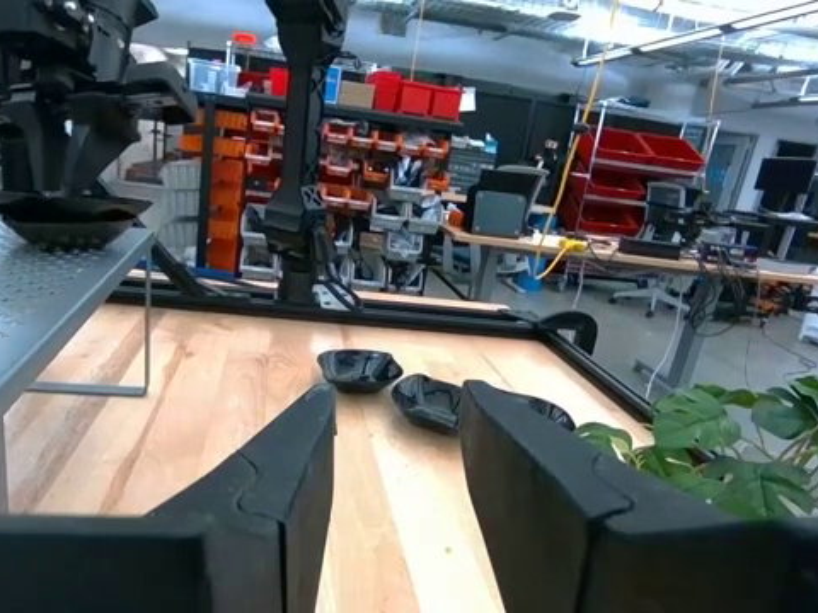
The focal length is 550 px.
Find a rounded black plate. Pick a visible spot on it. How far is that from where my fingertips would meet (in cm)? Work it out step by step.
Where the fingertips would meet: pixel (393, 404), depth ≈ 10.9 cm
Rounded black plate: pixel (362, 372), depth ≈ 57.4 cm
Ahead = object depth - fingertip depth = 57.4 - 10.9 = 46.5 cm
Right of the fingertips ≈ 1.2 cm
Down from the fingertips ≈ 4.6 cm
Total distance = √(ahead² + right² + down²) = √(46.5² + 1.2² + 4.6²) = 46.7 cm
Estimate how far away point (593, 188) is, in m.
3.437
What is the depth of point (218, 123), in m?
2.576
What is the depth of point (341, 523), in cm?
37.7
